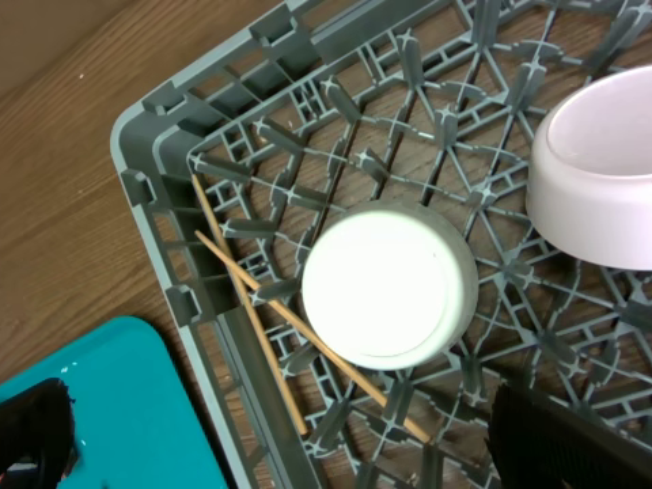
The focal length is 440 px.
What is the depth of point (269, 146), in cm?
37.8
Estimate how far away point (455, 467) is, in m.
0.335
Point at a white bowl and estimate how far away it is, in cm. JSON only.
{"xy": [624, 171], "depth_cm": 20.8}
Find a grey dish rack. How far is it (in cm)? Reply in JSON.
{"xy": [372, 99], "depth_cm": 35.8}
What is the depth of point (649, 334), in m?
0.286
